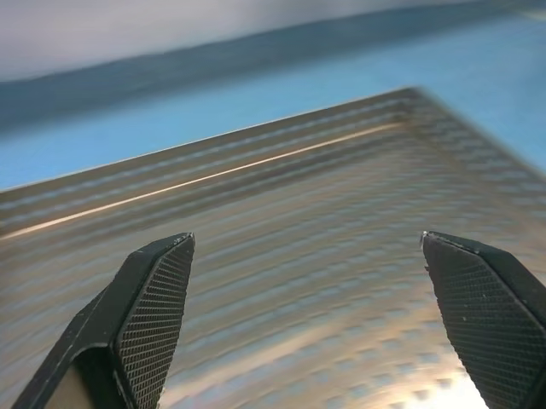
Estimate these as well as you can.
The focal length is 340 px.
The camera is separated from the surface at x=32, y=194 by 27.0 centimeters.
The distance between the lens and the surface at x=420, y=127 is 34.0 centimeters.
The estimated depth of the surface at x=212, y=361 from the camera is 20.6 centimeters.
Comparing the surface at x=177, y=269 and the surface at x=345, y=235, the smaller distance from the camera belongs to the surface at x=177, y=269.
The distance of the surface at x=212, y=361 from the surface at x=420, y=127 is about 29.0 centimeters.
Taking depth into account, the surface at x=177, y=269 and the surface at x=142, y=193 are 23.2 centimeters apart.
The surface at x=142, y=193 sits 29.9 centimeters from the camera.
